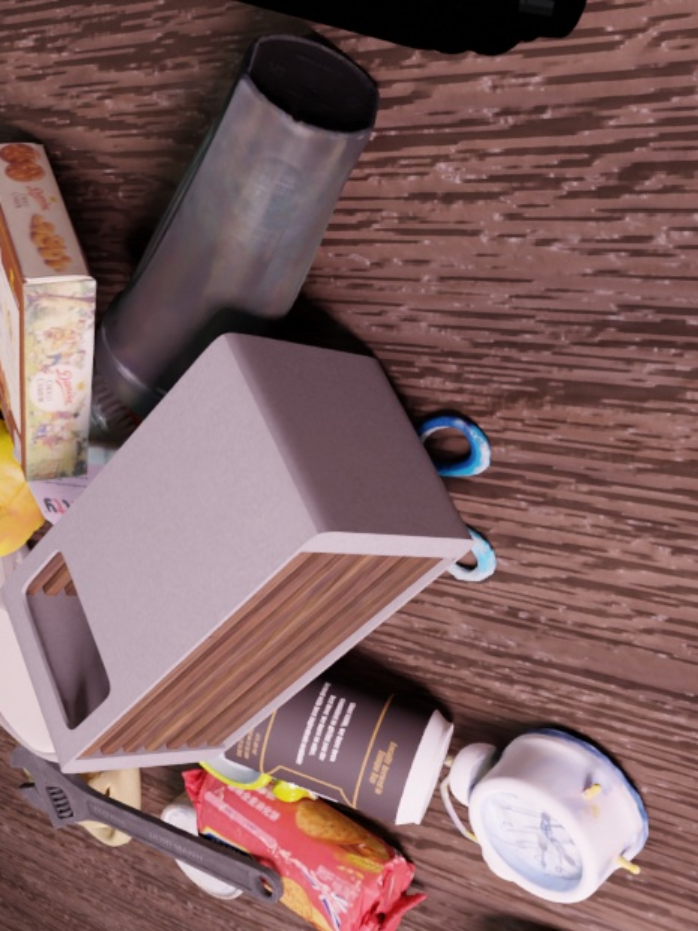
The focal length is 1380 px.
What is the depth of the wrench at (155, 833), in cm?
98.2
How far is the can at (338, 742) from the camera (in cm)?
82.0
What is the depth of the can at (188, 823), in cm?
103.3
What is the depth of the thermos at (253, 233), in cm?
69.7
